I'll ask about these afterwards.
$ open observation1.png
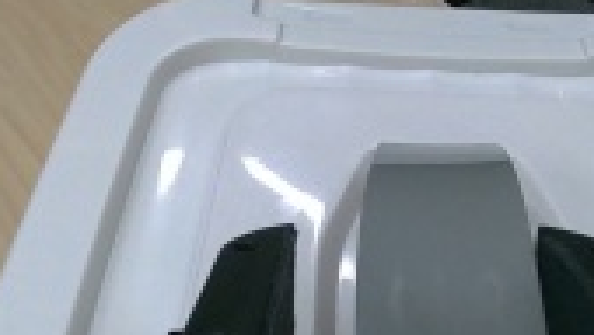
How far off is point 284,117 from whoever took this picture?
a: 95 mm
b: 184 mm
b
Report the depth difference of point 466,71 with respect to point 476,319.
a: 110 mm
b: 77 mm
a
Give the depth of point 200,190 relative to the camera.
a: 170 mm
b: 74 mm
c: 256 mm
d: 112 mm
a
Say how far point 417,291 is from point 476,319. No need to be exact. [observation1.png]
8 mm
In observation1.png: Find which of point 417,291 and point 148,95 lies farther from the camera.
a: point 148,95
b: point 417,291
a
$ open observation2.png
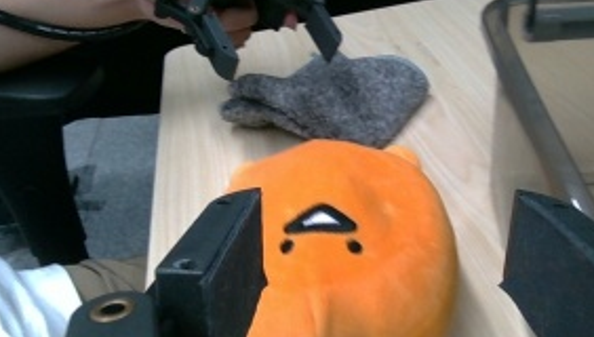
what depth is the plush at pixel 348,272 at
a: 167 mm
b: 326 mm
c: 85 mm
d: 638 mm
a
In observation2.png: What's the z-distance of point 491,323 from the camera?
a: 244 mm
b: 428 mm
a
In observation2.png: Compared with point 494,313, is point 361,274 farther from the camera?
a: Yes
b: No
b
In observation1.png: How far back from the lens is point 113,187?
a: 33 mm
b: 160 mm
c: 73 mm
b
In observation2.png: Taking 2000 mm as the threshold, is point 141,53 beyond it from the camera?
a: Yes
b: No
b
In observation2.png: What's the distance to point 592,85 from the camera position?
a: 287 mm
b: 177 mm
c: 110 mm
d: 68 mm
a
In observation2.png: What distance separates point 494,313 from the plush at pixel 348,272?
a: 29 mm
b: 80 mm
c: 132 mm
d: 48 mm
c
